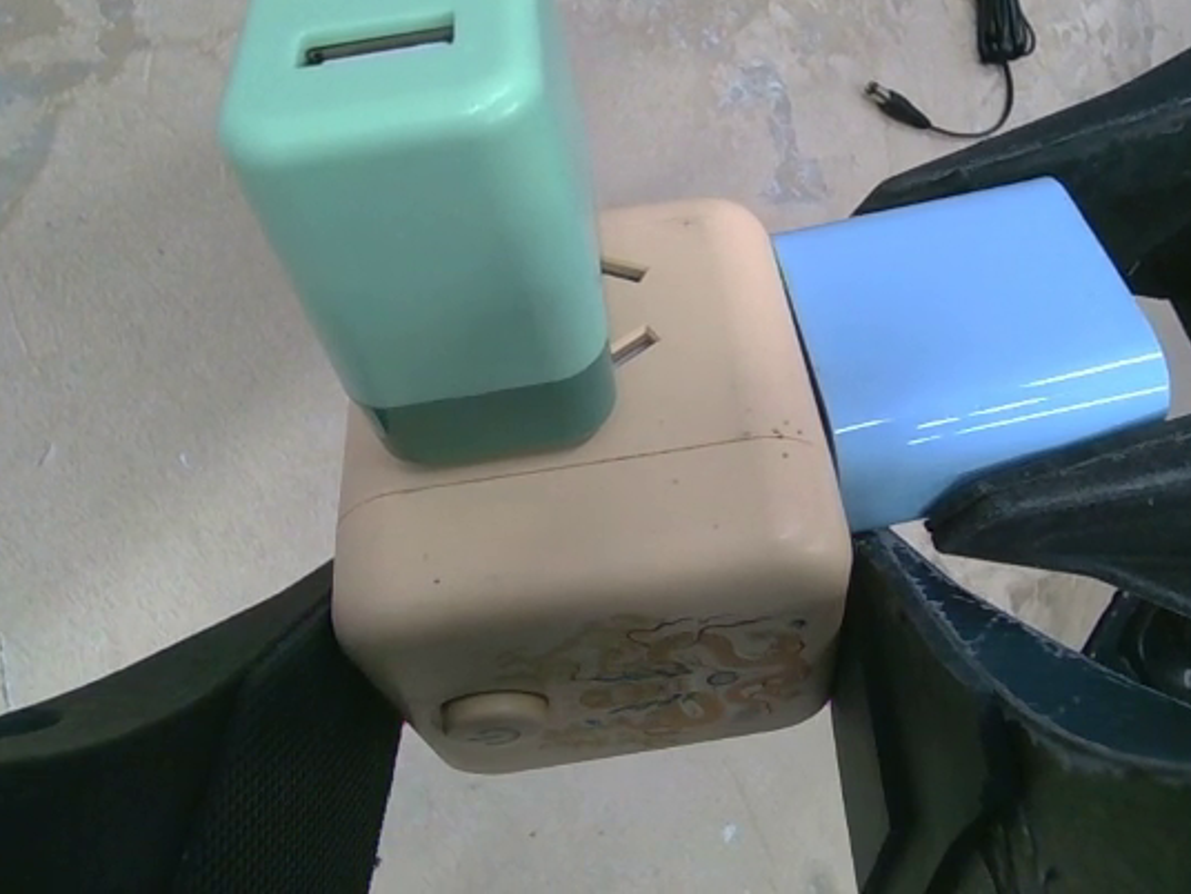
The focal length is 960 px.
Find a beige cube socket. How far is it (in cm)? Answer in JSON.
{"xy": [592, 588], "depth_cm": 9.6}
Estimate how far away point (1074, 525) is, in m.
0.120
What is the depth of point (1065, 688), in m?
0.081
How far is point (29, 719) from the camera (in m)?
0.073
